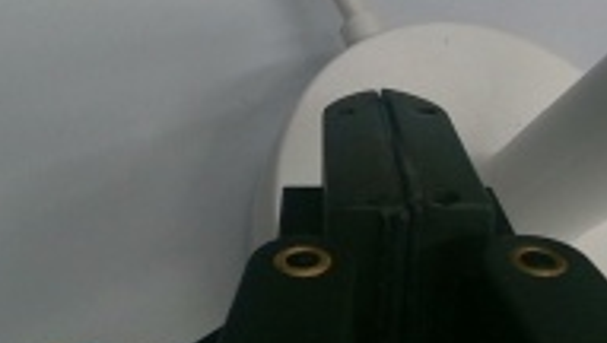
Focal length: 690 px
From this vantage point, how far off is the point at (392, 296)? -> It's roughly 8.0 centimeters from the lens.
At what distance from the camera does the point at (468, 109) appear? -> Depth: 15.6 centimeters.
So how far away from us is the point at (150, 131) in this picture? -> Roughly 17.0 centimeters.
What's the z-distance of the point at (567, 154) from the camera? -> Maybe 11.2 centimeters.
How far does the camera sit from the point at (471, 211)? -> It's 7.7 centimeters away.
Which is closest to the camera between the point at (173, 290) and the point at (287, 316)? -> It looks like the point at (287, 316) is nearer.
